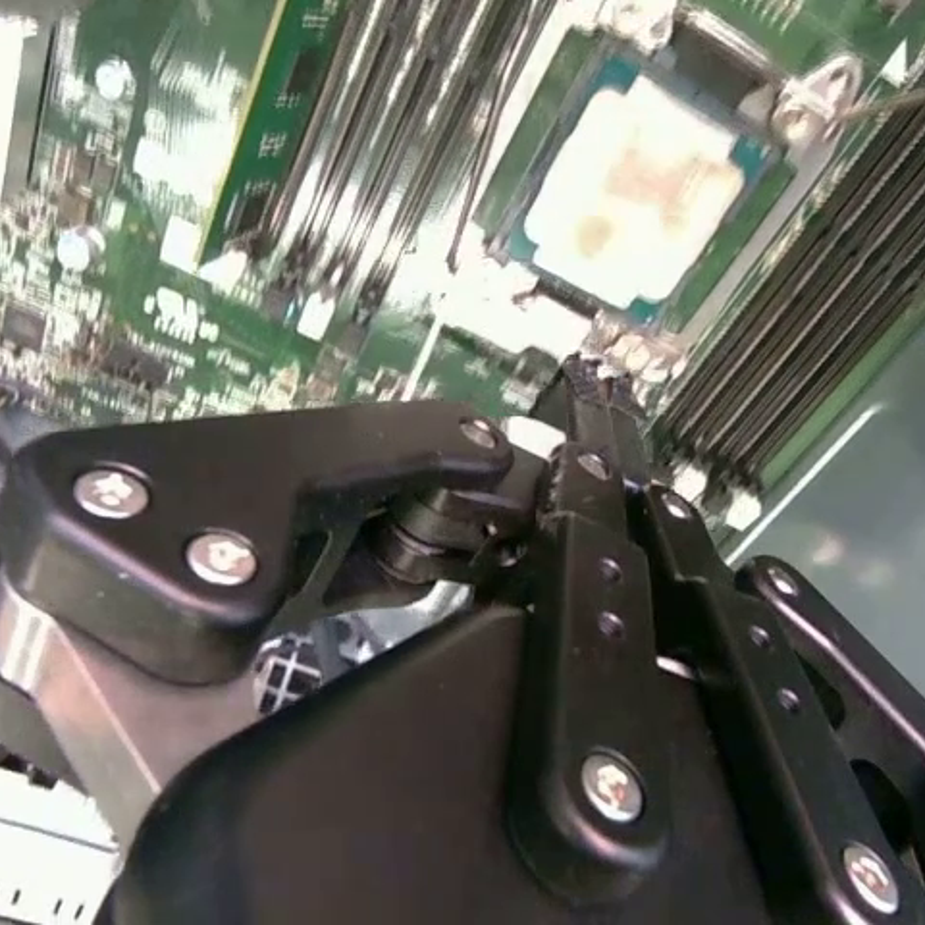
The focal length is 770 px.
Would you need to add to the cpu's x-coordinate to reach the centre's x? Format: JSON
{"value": "no"}
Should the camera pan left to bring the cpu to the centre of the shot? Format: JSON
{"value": "no"}
